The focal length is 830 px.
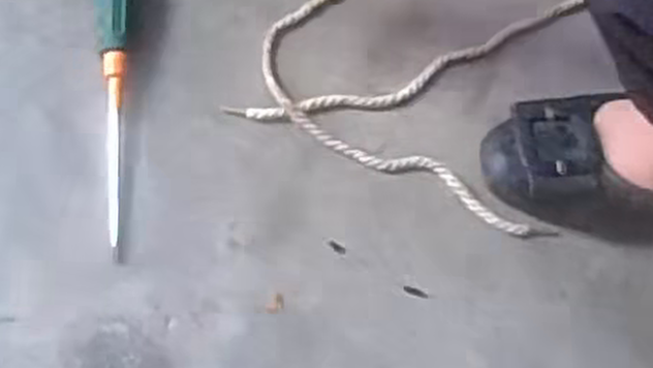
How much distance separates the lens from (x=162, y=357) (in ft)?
1.599

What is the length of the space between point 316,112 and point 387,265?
112 mm

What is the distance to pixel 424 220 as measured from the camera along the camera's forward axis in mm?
557

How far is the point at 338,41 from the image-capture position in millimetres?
601

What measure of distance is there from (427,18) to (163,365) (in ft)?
1.037

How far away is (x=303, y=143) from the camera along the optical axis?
562 millimetres

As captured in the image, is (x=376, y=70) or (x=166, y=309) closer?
(x=166, y=309)

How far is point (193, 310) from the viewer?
1.647 feet

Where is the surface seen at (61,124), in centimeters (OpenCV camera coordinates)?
(-17.6, -3.9, 53.2)

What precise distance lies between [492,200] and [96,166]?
10.12 inches

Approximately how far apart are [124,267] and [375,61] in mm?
231

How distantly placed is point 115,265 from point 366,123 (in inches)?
7.70

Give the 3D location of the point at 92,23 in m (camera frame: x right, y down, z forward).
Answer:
(-0.164, -0.113, 0.560)

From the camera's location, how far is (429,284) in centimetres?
54.1

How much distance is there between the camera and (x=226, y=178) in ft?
1.778

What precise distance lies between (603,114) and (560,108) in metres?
0.028

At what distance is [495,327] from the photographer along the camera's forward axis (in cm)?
53.8

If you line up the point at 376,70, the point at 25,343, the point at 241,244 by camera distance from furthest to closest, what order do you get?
1. the point at 376,70
2. the point at 241,244
3. the point at 25,343

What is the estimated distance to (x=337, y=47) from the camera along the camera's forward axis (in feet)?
1.962

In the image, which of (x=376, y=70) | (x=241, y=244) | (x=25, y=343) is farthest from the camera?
(x=376, y=70)

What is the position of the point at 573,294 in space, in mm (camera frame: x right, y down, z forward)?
(147, 66, 559)
